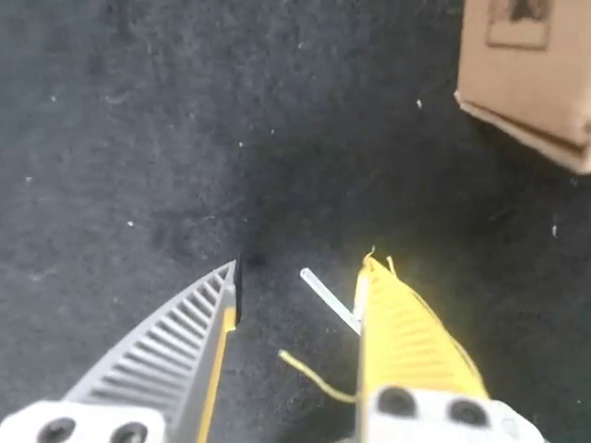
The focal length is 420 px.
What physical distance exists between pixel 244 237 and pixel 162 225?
25 millimetres

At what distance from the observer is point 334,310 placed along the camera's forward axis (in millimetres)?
140

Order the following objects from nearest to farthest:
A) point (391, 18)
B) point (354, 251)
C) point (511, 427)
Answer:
point (511, 427) < point (391, 18) < point (354, 251)

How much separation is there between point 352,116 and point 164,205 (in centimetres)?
6.0

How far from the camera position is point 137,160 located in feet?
0.39

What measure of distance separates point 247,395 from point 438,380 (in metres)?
0.09

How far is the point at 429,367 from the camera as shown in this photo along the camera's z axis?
0.09 m

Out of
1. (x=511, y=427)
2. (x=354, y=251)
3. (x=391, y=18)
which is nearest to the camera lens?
(x=511, y=427)

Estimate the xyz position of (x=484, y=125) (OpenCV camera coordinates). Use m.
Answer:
(0.056, -0.025, 0.117)

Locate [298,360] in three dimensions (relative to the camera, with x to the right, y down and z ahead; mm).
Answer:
(5, 51, 147)

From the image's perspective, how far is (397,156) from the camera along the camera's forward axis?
0.12 meters

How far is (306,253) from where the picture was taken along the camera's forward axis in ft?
0.43

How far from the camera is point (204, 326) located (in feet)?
0.33

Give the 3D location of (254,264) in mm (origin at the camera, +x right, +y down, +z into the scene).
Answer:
(-9, 15, 133)

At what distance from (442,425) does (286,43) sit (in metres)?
0.09

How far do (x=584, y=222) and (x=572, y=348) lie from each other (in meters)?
0.05

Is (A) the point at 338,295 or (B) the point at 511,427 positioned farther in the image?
(A) the point at 338,295

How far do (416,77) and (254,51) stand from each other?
4.4cm

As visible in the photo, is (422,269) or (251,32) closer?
(251,32)

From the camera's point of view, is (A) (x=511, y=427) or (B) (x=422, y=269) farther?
(B) (x=422, y=269)

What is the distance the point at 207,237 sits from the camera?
5.08 inches

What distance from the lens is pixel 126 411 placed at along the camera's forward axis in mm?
73

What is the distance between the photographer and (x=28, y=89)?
4.38 inches
